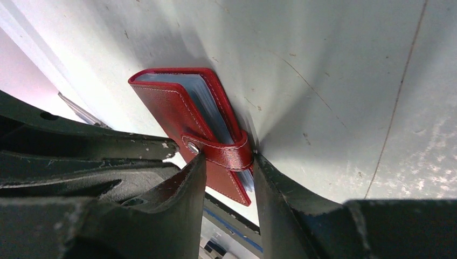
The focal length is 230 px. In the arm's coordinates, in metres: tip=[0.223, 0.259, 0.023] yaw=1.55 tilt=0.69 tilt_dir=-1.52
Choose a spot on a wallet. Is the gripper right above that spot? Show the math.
Wallet: pixel (189, 122)
Where the gripper would land: (229, 157)
Offset right in the image: about -0.023 m
Offset up in the image: about 0.024 m
Image right, in the arm's axes = (cos(yaw), sin(yaw)) = (cos(1.55), sin(1.55)) = (0.021, 1.000)
Image up, in the arm's axes = (-sin(yaw), cos(yaw)) = (-1.000, 0.021)
Move = offset right * image right + offset up * image up = -0.023 * (0.021, 1.000) + 0.024 * (-1.000, 0.021) = (-0.024, -0.022) m
Target = tip + move = (0.223, 0.259) + (-0.024, -0.022) = (0.199, 0.237) m
Length of the move = sqrt((-0.024)^2 + (-0.022)^2) = 0.033 m
Lined up (within 0.02 m)? 0.033 >= 0.02, so no
